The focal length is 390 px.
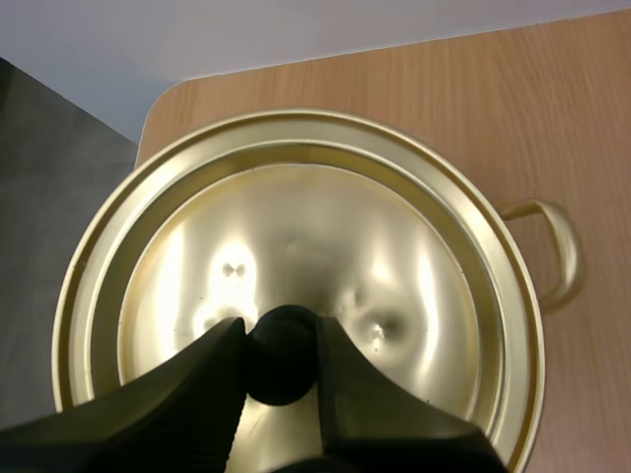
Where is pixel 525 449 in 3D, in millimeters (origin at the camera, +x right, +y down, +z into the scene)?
(68, 72, 128)

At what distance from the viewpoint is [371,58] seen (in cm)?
33.0

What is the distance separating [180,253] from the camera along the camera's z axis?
16.2 cm

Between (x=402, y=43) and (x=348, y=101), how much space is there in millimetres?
68

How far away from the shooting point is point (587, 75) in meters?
0.270

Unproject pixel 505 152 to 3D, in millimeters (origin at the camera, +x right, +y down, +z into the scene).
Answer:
(130, -59, 271)

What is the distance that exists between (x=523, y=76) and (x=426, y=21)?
0.086 m

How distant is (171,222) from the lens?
164 millimetres

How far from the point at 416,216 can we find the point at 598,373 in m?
0.163

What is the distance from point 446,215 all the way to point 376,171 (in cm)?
3.2

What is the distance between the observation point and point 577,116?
26.4 centimetres

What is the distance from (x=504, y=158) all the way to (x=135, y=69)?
351 mm

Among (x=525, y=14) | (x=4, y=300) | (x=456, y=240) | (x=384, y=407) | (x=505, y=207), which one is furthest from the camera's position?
(x=4, y=300)

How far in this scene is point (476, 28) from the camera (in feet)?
0.996

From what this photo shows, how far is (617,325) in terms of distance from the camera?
222 mm

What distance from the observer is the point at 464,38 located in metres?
0.308

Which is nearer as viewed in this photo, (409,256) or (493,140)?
(409,256)

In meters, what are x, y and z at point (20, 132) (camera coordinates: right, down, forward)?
(-1.375, -0.470, 1.727)

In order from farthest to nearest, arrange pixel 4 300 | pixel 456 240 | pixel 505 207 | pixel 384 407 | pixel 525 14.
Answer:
pixel 4 300 > pixel 525 14 > pixel 505 207 > pixel 456 240 > pixel 384 407

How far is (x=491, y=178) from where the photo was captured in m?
0.269

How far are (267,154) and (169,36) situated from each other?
0.824ft

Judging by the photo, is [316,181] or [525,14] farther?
[525,14]
